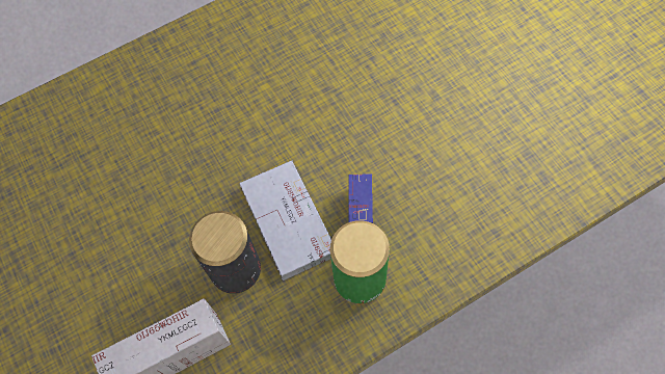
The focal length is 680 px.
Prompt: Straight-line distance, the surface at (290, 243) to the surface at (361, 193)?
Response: around 11.0 cm

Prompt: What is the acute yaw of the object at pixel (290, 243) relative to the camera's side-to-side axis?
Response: around 65°

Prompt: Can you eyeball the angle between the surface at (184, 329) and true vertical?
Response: around 90°

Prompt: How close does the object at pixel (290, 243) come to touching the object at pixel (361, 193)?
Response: around 2.6 cm

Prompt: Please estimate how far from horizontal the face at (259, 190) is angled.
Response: around 0°

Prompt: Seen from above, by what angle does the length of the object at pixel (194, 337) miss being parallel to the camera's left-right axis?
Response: around 28°

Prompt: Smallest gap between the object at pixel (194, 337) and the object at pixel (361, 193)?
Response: around 19.5 cm

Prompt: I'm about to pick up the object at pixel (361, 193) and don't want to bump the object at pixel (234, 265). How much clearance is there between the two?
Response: around 12.0 cm

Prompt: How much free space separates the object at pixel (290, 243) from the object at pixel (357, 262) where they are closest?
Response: around 0.9 cm

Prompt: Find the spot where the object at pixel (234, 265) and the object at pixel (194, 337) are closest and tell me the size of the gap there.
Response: around 2.9 cm

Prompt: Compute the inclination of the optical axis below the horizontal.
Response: around 66°

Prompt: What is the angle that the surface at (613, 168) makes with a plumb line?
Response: around 90°

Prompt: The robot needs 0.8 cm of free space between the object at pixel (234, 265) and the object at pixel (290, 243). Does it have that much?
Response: yes

